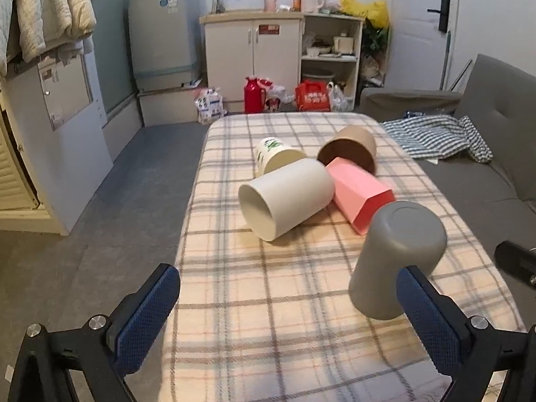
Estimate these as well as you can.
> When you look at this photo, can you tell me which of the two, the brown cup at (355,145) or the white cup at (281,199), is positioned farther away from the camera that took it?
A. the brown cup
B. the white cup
A. the brown cup
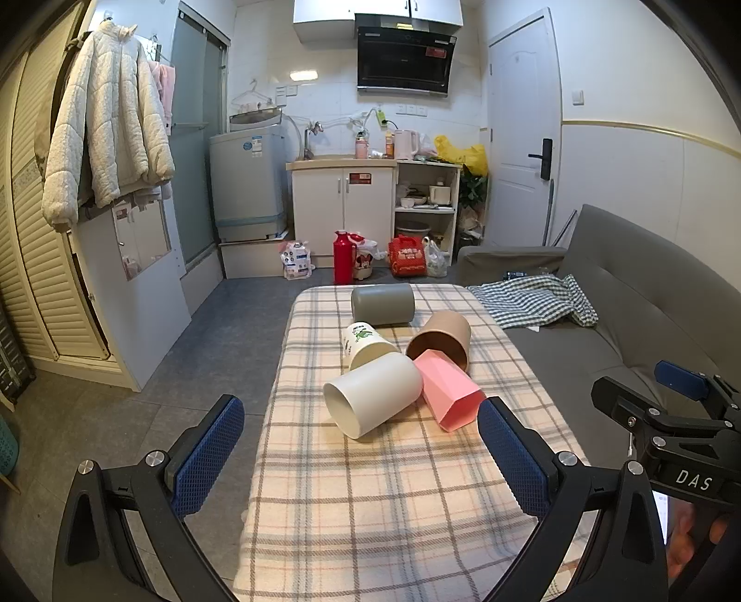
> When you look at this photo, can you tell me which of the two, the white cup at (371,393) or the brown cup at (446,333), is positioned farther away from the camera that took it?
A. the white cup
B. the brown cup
B. the brown cup
